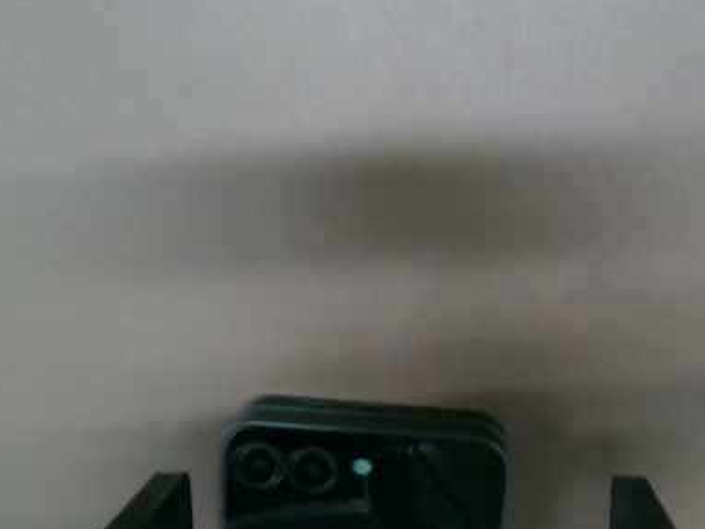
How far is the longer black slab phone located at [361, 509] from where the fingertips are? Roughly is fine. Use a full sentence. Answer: The distance separating the longer black slab phone located at [361, 509] from the fingertips is 1cm.
